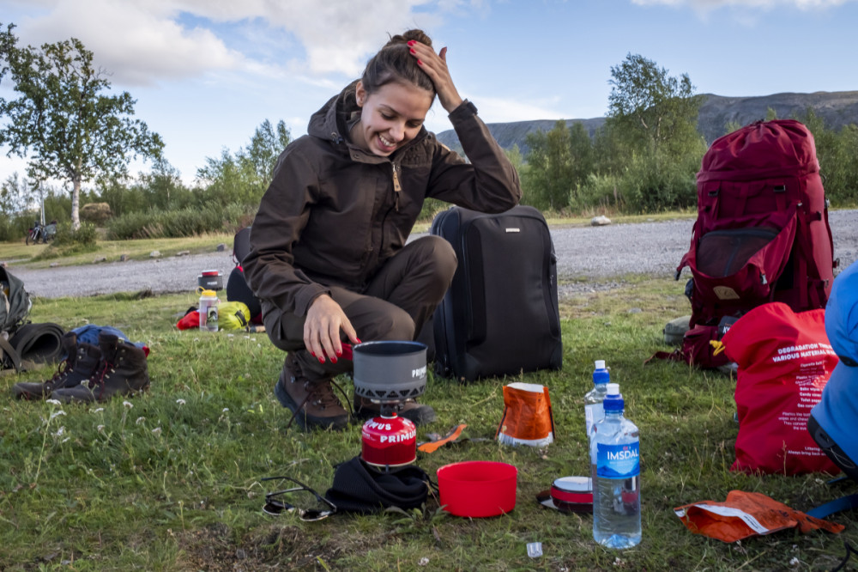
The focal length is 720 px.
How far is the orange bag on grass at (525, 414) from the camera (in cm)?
281.8
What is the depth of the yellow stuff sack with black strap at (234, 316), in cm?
627.3
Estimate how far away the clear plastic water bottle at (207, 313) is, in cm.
610.9
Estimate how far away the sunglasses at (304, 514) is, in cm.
227.3
